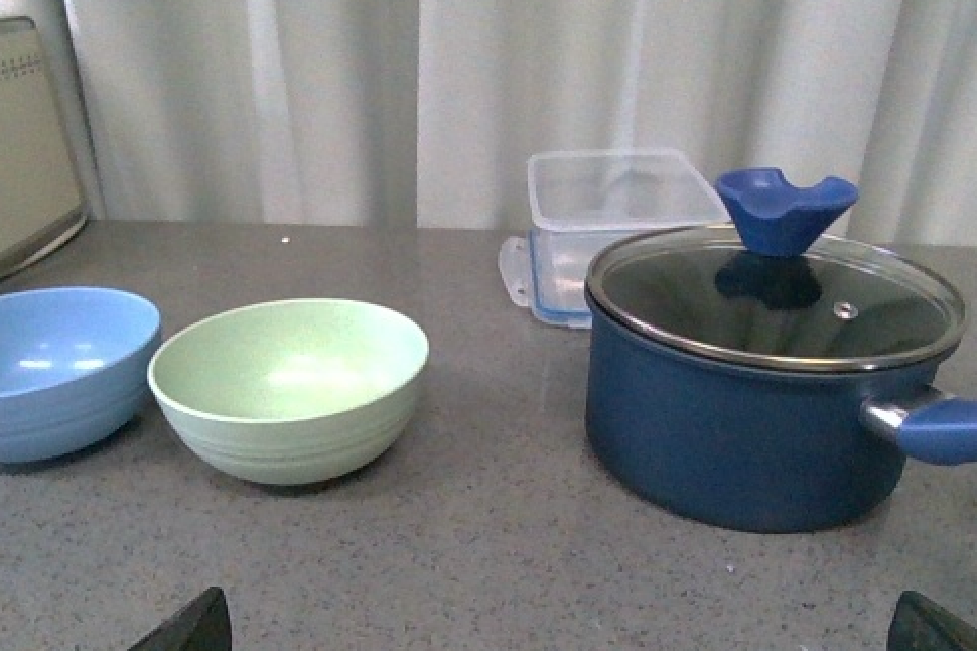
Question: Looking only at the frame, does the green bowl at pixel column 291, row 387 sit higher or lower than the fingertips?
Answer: higher

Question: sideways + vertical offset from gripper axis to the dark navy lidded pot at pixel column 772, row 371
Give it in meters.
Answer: 0.105m right; 0.066m down

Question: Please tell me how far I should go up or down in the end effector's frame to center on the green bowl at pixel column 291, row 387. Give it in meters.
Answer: 0.134m down

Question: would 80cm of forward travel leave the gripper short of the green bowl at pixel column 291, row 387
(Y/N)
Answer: N

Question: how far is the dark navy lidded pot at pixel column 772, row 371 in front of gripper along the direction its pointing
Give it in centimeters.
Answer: ~20.5cm

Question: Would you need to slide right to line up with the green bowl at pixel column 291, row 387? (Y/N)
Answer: N

